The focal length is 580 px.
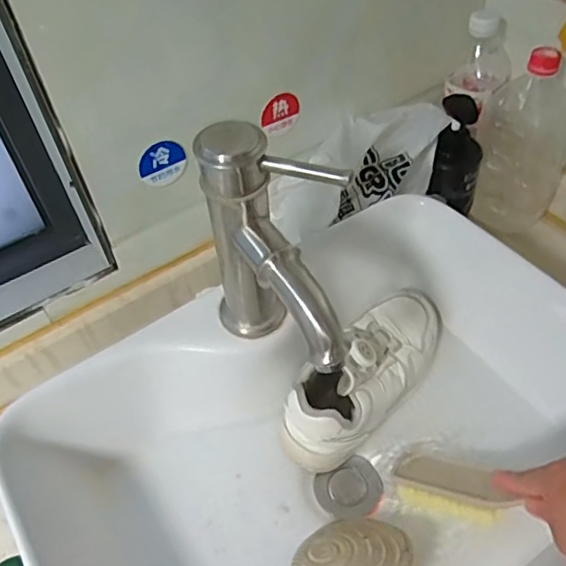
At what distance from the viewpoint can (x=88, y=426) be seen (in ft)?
1.671

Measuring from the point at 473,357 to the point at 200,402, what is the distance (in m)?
0.273

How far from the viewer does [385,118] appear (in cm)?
68.0

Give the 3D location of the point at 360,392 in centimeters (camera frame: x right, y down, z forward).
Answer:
(6.9, 9.7, 51.5)

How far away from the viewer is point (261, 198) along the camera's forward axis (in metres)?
0.412

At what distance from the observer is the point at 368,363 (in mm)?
522

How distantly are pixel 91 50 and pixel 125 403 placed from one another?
0.303m

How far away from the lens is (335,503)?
1.680 feet

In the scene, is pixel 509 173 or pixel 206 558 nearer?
pixel 206 558

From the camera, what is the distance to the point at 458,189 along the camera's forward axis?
0.697 metres

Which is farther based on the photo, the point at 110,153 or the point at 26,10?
the point at 110,153

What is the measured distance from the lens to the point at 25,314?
1.938 ft

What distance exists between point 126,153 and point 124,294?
0.165 meters

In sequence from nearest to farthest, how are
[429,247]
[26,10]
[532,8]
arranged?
[26,10] → [429,247] → [532,8]

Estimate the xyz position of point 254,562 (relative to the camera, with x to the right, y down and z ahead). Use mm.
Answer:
(-23, 230, 478)

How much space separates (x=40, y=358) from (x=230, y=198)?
1.131 ft

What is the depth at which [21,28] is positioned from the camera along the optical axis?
42.8 centimetres

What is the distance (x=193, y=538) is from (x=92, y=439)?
124mm

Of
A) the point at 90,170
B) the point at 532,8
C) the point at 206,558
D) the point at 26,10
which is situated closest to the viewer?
the point at 26,10

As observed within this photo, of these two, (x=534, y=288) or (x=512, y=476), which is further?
(x=534, y=288)

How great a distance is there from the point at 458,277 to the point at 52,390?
0.396 m

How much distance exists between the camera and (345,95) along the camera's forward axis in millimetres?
677

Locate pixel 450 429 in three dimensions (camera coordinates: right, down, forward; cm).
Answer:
(16.0, 14.0, 55.2)
